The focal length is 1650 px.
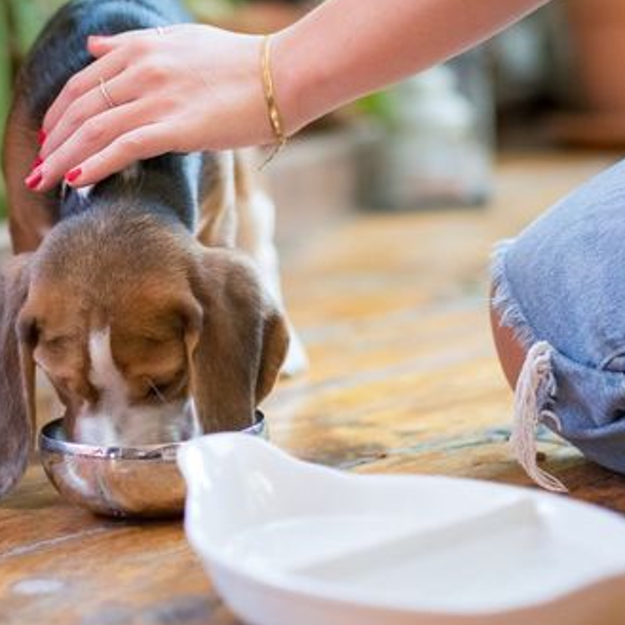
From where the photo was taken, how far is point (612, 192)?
2.05 metres

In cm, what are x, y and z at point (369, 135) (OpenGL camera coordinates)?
(19, 57, -535)

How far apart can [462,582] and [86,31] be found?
1.29 meters

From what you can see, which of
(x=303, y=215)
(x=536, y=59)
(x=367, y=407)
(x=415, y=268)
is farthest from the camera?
(x=536, y=59)

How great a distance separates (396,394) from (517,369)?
1.65ft

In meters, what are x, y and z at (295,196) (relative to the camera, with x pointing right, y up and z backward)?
(-0.05, 0.34, -4.76)

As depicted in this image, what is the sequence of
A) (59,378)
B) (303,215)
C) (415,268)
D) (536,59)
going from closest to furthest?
(59,378), (415,268), (303,215), (536,59)

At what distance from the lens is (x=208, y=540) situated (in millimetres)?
1541

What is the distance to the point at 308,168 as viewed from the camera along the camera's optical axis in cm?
484

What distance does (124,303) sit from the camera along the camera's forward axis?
202 cm

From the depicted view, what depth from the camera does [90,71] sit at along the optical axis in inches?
81.0

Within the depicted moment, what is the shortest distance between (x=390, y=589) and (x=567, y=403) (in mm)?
647

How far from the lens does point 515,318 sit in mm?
2136

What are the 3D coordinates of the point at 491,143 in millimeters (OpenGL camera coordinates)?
(759, 719, -6995)

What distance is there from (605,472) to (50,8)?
7.36 feet

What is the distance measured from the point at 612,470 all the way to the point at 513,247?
32 cm

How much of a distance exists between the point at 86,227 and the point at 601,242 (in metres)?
0.66

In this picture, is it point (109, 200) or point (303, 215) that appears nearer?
point (109, 200)

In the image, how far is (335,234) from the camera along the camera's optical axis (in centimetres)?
478

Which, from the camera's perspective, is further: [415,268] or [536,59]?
[536,59]

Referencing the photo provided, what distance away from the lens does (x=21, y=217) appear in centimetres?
251

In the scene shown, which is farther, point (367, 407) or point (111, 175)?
point (367, 407)

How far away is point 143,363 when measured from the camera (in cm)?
202
